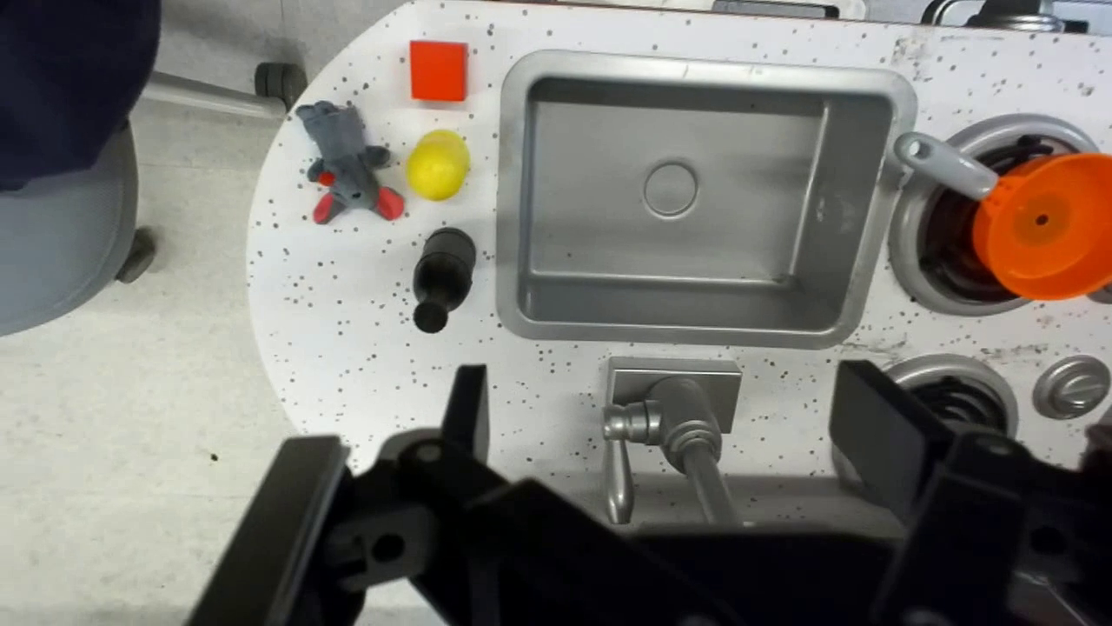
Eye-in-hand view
Does a 2.1 inches opening suffice to grasp the red block across its width? -> Yes.
To pick up the sink, how wide is it across? [inches] Round it. -> 10
Which would the camera see as farther away: the bottle or the silver tap? -> silver tap
distance from camera to the sink? [inches] Round it. -> 16
In the actual world, the silver tap located at column 685, row 417 is how far from the grey plush toy located at column 343, row 156? [inches] Round it. -> 10
